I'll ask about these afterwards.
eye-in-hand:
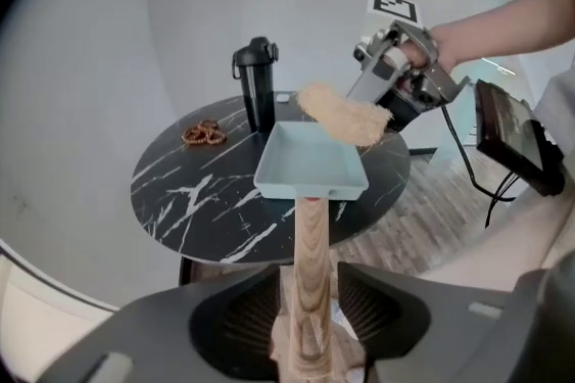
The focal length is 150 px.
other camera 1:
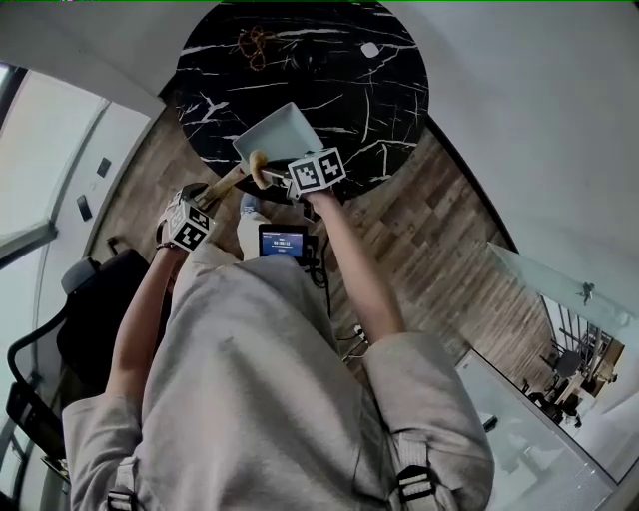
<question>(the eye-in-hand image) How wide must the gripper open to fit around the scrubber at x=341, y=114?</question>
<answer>I'd say 3.8 centimeters.</answer>
